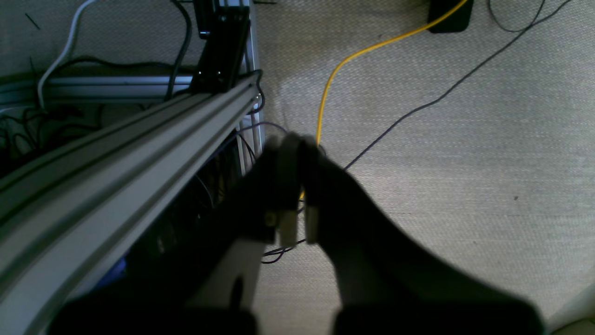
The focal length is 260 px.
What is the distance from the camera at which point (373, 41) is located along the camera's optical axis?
1.744 ft

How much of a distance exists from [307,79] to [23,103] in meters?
0.700

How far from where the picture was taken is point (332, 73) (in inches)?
19.89

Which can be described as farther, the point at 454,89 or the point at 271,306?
the point at 271,306

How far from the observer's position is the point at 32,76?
23.51 inches

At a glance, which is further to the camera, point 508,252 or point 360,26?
point 508,252

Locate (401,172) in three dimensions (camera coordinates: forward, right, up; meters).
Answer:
(0.640, 0.259, -0.011)

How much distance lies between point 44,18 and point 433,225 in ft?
3.473

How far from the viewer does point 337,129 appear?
0.605 m

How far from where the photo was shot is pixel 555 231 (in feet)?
2.264

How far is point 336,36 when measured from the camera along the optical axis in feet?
1.737

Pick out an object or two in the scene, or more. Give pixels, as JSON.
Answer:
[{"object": "yellow cable", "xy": [332, 77]}]

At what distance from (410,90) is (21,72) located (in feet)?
2.984

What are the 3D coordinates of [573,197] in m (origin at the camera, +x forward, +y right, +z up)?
(0.647, 0.712, -0.076)

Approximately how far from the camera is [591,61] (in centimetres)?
52.4

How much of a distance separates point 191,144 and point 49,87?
598 mm

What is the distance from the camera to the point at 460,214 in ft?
2.231

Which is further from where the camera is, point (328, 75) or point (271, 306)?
point (271, 306)
